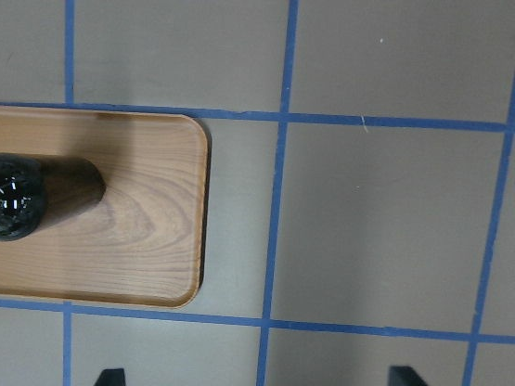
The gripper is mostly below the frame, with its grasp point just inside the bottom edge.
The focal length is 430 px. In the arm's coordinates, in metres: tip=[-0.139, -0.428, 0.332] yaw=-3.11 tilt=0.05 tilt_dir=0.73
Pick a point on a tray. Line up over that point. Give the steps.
Tray: at (154, 241)
Where the gripper would land: (243, 233)
Offset right in the picture ≈ -0.103 m
Offset up in the picture ≈ -0.010 m
Picture right, in the arm's axes = (cos(yaw), sin(yaw)) = (cos(-3.11), sin(-3.11)) = (-1.000, -0.032)
Picture up, in the arm's axes = (-sin(yaw), cos(yaw)) = (0.032, -1.000)
Move = offset right × picture right + offset up × picture up = -0.103 × (-1.000, -0.032) + (-0.010) × (0.032, -1.000) = (0.103, 0.013) m
Target = tip + move = (-0.139, -0.428) + (0.103, 0.013) = (-0.036, -0.415) m
Distance to move = √(0.103² + 0.013²) = 0.104 m
Lined up already (within 0.02 m)? 0.104 ≥ 0.02, so no
